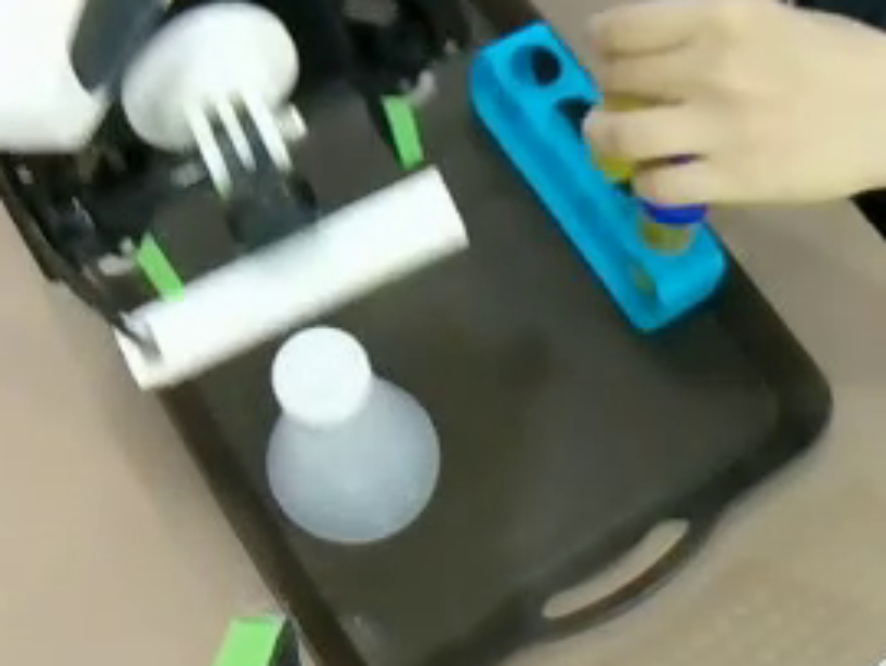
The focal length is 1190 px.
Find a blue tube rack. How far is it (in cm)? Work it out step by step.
Pixel: (533, 96)
Edges: (496, 42), (692, 306)
Span in pixels = √((692 - 496)² + (306 - 42)²) = 329 px
Physical span ≈ 17.4 cm
Depth = focal length × physical span / span in pixels = 1190 × 17.4 / 329 = 62.9 cm
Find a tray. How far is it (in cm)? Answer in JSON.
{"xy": [608, 441], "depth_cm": 59.8}
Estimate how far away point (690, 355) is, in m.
0.62
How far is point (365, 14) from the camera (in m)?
0.34
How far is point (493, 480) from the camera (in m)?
0.58
